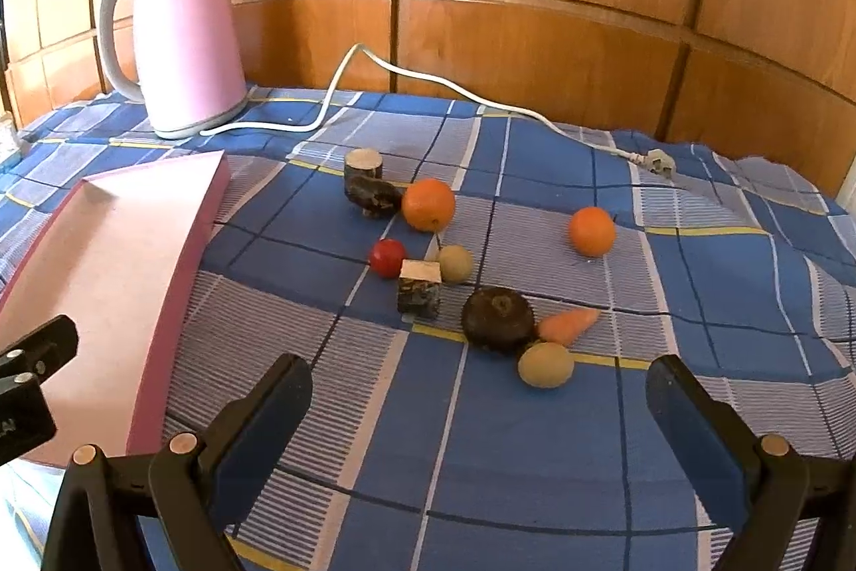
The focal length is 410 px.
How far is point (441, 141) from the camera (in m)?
0.441
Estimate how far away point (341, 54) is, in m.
0.526
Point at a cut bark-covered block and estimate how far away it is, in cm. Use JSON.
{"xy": [419, 290], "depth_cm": 23.0}
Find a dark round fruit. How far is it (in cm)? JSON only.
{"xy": [497, 320], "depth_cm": 22.4}
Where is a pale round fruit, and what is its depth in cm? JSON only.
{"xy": [455, 264], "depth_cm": 26.5}
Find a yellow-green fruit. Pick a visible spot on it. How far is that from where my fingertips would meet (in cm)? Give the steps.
Where the fingertips would meet: at (481, 348), depth ≈ 12.9 cm
Yellow-green fruit: at (545, 365), depth ≈ 20.4 cm
Ahead = object depth - fingertip depth = 20.4 - 12.9 = 7.5 cm
Right of the fingertips ≈ 3.4 cm
Down from the fingertips ≈ 3.1 cm
Straight-line distance = sqrt(ahead^2 + right^2 + down^2) = sqrt(7.5^2 + 3.4^2 + 3.1^2) = 8.8 cm
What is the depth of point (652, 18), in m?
0.442
